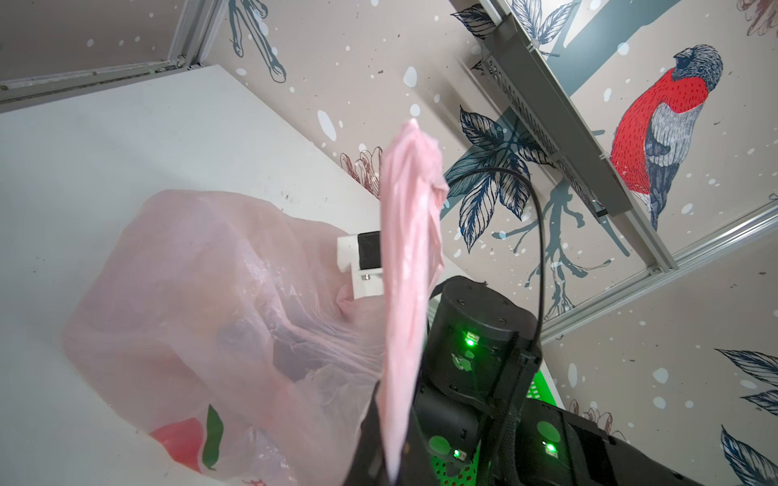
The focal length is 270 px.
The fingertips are 20.6 cm off the table.
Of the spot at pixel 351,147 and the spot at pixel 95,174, the spot at pixel 95,174 is lower.
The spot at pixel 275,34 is 11.1 cm above the table.
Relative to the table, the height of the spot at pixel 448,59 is 30.6 cm.
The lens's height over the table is 28.0 cm.
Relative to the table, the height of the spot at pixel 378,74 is 19.4 cm.
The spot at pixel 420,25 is 30.6 cm above the table.
